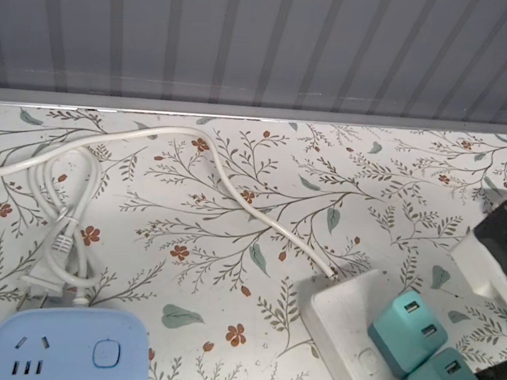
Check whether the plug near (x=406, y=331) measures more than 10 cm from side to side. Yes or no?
No
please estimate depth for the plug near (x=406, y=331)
Maybe 29.2 cm.
